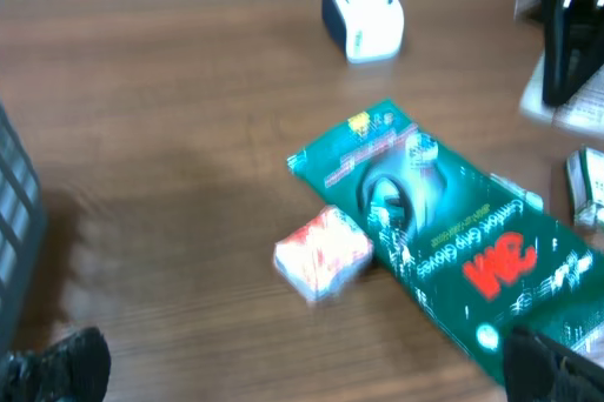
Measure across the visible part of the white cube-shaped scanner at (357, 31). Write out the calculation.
Physical size: about 10.4 cm
Edge pixels: (329, 31), (402, 31)
Apparent size = 402 - 329 = 73 px
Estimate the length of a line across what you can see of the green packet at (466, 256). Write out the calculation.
Physical size: about 29.6 cm
Edge pixels: (306, 147), (589, 340)
Apparent size = sqrt((589 - 306)^2 + (340 - 147)^2) = 343 px
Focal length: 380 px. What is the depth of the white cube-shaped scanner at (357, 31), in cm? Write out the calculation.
Depth = focal length * physical size / apparent size = 380 * 10.4 / 73 = 54.1 cm
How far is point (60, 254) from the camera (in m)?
0.330
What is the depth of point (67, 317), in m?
0.296
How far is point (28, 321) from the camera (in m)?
0.293
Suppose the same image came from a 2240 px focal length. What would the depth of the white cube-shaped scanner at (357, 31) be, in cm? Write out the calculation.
Depth = focal length * physical size / apparent size = 2240 * 10.4 / 73 = 319.1 cm
